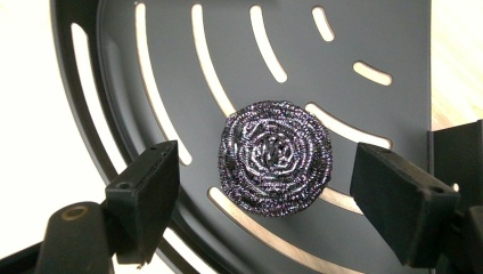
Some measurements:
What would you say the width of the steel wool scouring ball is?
approximately 2.1 inches
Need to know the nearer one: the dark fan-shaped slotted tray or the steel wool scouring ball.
the steel wool scouring ball
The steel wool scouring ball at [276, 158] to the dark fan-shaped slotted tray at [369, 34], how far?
approximately 4.2 inches
